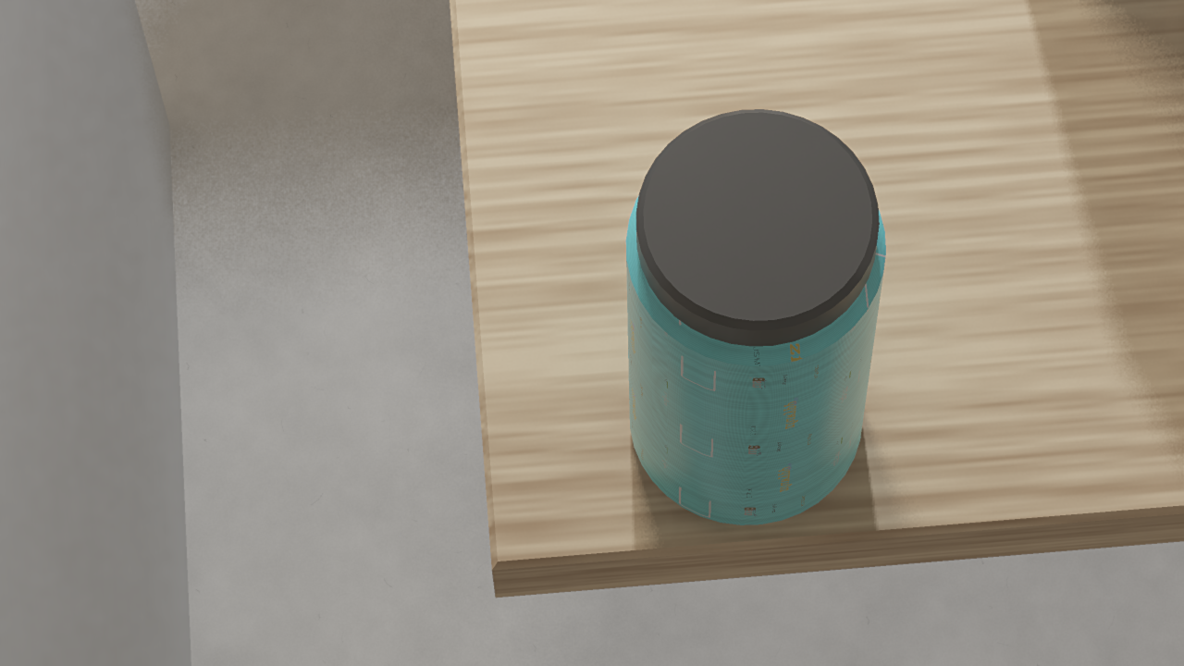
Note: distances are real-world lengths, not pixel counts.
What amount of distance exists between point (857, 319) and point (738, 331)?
0.123 ft

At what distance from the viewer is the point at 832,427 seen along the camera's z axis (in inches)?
41.69

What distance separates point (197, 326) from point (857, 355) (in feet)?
3.289

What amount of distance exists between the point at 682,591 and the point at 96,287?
1.396 ft

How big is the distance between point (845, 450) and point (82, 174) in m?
0.607

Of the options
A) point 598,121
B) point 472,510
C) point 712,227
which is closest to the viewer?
point 712,227

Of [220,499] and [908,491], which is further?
[220,499]

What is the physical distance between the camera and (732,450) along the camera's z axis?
3.452 ft

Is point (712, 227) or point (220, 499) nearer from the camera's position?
point (712, 227)

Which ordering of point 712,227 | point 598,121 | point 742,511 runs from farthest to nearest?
point 598,121 → point 742,511 → point 712,227

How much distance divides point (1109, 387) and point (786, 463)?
0.124m

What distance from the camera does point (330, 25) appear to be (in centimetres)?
205.4

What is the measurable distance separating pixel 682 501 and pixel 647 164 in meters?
0.118

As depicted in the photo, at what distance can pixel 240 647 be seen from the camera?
1914 millimetres

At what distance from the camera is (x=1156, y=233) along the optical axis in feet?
3.775

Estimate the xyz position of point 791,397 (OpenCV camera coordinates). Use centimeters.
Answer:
(5.5, 1.8, 101.7)

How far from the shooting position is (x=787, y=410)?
1025 millimetres

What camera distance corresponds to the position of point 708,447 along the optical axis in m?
1.055

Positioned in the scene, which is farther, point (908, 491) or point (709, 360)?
point (908, 491)

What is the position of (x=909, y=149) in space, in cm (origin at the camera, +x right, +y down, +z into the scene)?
(10.0, -5.8, 116.3)

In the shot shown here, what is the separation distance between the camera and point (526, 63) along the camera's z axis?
3.862 feet

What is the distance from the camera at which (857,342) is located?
1.013 metres

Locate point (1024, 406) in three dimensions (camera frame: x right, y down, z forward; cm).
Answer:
(13.3, 2.3, 112.9)
